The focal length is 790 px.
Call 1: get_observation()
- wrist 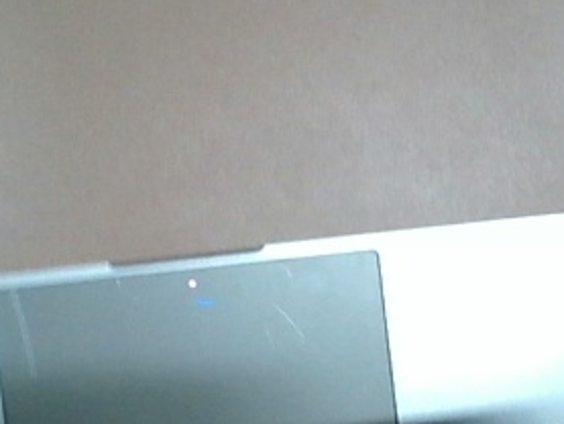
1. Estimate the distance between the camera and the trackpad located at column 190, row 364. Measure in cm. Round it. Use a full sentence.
By my estimate, the trackpad located at column 190, row 364 is 27 cm from the camera.
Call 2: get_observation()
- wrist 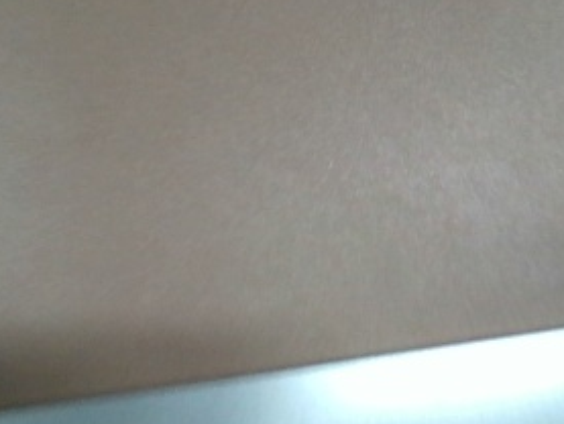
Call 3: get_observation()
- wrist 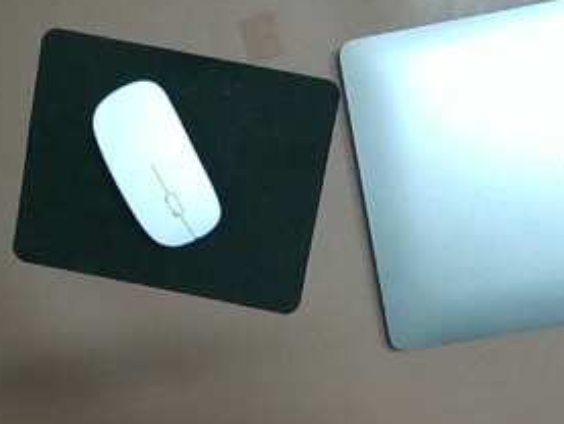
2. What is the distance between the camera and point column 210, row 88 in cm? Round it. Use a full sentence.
Relative to the camera, point column 210, row 88 sits at a depth of 54 cm.
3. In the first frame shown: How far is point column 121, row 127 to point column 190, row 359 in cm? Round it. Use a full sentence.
From point column 121, row 127 to point column 190, row 359 it is 9 cm.
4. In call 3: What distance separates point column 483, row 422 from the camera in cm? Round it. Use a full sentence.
The range from the camera to point column 483, row 422 is 54 cm.
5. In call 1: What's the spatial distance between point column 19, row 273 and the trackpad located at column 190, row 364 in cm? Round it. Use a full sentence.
Taking depth into account, point column 19, row 273 and the trackpad located at column 190, row 364 are 7 cm apart.
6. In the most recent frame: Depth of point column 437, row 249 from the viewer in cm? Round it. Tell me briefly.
The scene depth at point column 437, row 249 is 53 cm.
